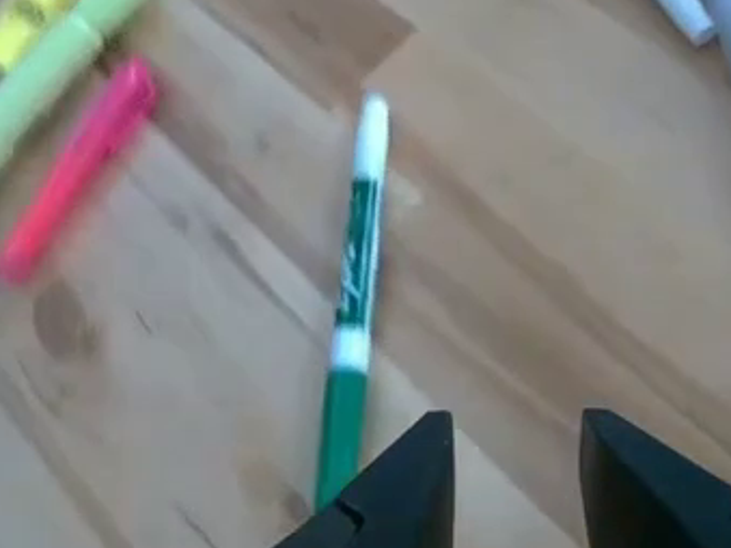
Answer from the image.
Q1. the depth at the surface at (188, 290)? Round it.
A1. Maybe 23cm.

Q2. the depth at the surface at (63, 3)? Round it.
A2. Maybe 28cm.

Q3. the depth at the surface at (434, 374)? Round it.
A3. Maybe 20cm.

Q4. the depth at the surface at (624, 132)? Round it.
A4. Maybe 21cm.

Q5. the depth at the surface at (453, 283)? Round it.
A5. Maybe 20cm.

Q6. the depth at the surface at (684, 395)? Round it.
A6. Maybe 17cm.

